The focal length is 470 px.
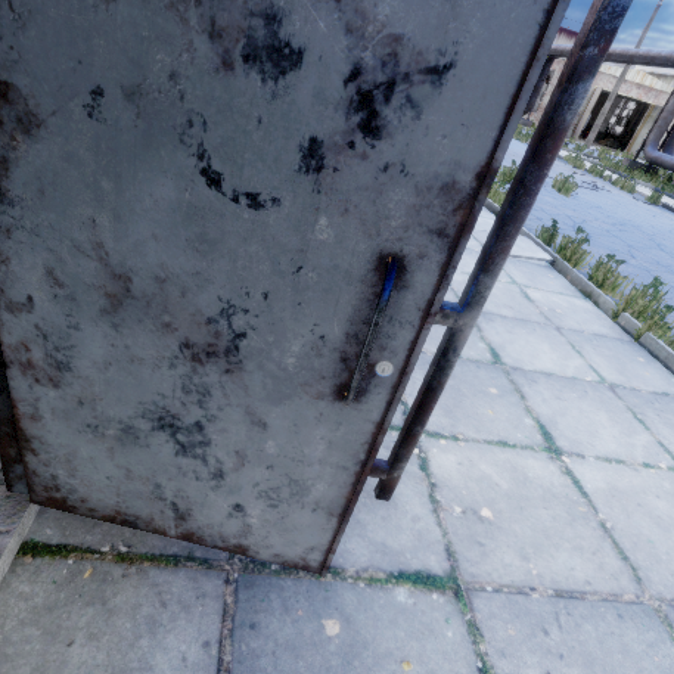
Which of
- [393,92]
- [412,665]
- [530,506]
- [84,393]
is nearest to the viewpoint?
[393,92]

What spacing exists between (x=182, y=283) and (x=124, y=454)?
70 centimetres

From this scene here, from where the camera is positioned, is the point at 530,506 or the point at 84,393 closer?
the point at 84,393

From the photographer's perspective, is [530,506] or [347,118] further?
[530,506]

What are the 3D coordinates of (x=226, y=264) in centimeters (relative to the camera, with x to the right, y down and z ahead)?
(-28, -17, 119)

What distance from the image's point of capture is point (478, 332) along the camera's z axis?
436 centimetres

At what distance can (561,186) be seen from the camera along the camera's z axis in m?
13.3

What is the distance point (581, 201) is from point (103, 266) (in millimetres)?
14289

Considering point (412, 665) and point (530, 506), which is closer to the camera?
point (412, 665)

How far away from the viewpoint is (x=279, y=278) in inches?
47.0

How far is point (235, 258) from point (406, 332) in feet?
1.54

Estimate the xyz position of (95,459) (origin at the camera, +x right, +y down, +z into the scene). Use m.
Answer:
(-0.84, 0.43, 1.56)

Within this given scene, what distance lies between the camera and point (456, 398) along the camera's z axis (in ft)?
10.9

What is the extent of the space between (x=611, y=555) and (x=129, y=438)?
2.43 metres

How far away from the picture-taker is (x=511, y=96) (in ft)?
3.21

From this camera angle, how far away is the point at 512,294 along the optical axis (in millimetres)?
5488

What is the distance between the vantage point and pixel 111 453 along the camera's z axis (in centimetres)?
154

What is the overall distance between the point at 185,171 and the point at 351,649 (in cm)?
168

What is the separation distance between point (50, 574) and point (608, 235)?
11.0 m

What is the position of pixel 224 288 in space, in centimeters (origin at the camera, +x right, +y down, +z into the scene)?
(-29, -12, 122)

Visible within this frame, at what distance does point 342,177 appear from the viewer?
1071 millimetres

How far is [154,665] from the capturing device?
1435mm

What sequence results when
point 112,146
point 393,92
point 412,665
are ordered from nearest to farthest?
point 393,92 → point 112,146 → point 412,665
